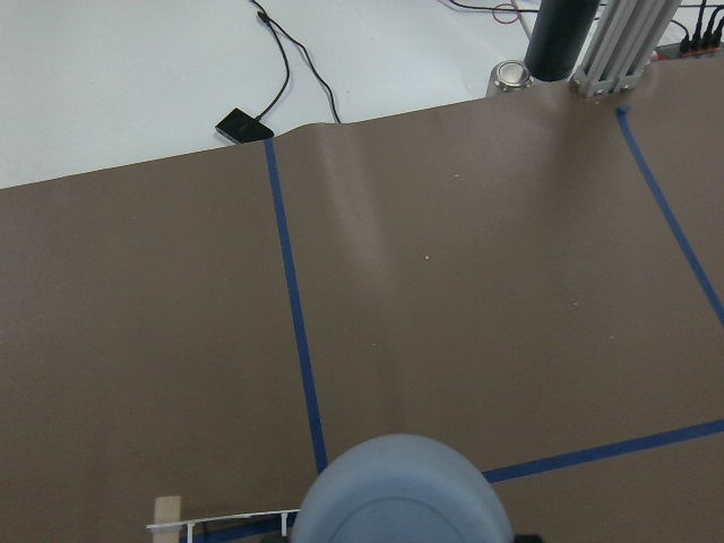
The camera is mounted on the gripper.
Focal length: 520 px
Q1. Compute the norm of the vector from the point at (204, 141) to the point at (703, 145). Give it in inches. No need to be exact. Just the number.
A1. 24

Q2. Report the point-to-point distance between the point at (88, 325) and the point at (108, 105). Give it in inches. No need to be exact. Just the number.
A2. 16

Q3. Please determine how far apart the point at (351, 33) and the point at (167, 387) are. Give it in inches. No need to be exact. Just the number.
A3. 23

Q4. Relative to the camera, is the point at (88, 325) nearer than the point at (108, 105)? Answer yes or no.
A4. yes

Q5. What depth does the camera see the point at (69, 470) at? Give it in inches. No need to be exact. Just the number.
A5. 18

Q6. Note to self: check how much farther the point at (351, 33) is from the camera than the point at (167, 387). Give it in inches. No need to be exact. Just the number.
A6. 12

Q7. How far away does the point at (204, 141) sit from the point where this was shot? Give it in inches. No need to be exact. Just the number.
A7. 29

